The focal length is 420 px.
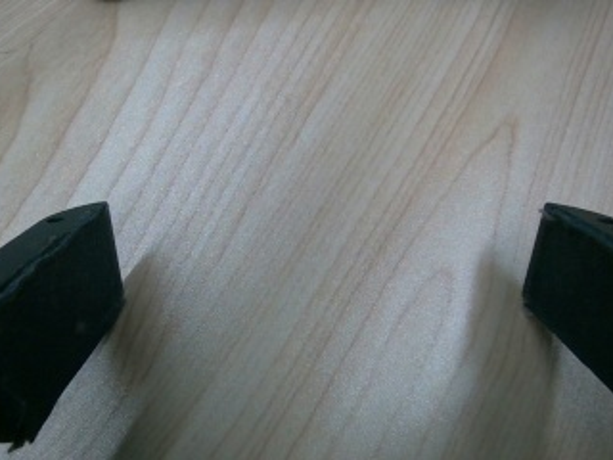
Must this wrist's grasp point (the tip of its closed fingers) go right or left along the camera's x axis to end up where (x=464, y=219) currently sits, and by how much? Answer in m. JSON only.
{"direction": "right", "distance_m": 0.033}

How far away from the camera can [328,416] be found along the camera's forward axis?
0.086 meters

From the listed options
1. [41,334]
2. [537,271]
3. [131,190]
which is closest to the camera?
[41,334]

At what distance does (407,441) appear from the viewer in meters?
0.085

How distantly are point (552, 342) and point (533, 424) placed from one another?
1.8 cm

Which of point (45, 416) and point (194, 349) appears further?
point (194, 349)

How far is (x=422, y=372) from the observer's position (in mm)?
90

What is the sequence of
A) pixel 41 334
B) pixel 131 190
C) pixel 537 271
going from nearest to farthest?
pixel 41 334 < pixel 537 271 < pixel 131 190

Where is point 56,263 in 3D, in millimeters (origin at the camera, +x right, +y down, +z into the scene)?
(-40, 5, 65)

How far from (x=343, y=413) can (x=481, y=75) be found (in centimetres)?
10.0

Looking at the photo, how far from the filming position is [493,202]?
0.349 feet

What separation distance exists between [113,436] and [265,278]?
4.5 cm

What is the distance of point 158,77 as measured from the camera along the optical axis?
118mm

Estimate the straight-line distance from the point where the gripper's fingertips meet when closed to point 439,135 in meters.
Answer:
0.041

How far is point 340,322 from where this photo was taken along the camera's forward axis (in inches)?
3.67

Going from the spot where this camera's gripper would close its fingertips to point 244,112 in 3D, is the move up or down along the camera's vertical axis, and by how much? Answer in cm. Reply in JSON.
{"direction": "up", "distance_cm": 3.5}

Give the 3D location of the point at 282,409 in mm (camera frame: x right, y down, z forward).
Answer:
(-5, 37, 86)

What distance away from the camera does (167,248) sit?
9.9cm

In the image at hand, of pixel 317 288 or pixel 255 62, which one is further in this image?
pixel 255 62

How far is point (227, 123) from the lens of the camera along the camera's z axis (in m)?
0.113

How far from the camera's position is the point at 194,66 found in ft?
0.394

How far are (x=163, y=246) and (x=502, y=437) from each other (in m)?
0.085

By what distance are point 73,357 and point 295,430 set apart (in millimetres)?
45

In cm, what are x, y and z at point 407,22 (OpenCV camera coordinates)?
(3.1, -6.5, 13.0)

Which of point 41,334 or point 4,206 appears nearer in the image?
point 41,334

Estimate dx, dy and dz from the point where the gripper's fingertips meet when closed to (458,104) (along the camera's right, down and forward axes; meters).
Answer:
(0.036, -0.037, 0.006)

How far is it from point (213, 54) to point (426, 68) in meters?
0.063
